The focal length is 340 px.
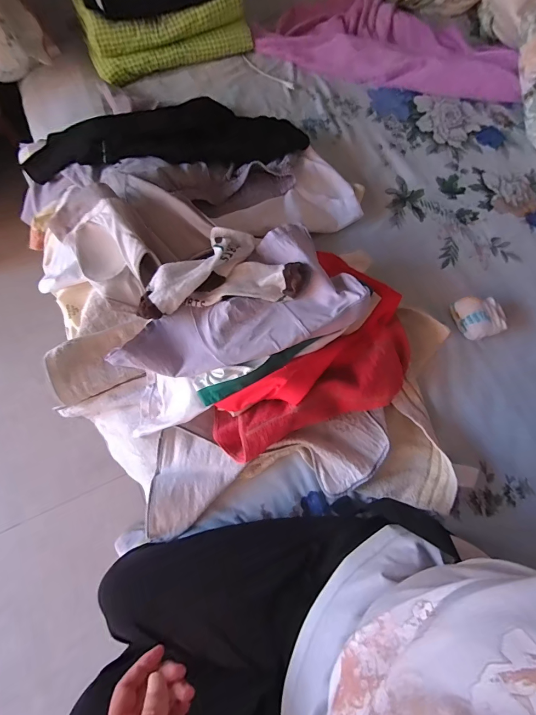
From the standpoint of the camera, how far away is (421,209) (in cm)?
68.2

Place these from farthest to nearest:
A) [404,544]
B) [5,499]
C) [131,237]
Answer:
[5,499]
[131,237]
[404,544]

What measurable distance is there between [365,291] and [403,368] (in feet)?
0.464

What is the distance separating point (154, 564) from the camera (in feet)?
1.491

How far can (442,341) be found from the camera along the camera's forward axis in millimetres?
568

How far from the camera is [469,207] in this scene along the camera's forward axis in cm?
67.9

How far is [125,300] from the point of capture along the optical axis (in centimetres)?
52.4

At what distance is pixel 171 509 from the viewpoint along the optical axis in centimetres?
49.0

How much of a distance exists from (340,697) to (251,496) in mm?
270

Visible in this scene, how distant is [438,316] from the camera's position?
61.4cm

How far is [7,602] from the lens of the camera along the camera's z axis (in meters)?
0.899

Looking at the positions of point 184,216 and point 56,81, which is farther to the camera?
point 56,81

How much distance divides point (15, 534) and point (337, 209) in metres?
1.156

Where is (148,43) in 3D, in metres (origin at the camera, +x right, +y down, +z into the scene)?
(-0.259, -0.683, 0.749)

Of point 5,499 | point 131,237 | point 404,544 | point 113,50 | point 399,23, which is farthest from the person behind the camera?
point 5,499

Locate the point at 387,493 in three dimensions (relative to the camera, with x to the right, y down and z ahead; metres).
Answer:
(0.176, 0.200, 0.506)

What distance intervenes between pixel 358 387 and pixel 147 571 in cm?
37.4

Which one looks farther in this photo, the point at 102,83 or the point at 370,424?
the point at 102,83

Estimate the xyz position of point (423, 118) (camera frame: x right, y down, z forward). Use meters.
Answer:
(0.342, -0.526, 0.757)

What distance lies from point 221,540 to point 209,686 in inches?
6.00

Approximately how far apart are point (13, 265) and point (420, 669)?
5.355ft

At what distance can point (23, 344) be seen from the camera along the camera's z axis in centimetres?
137.9

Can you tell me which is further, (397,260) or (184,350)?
(397,260)
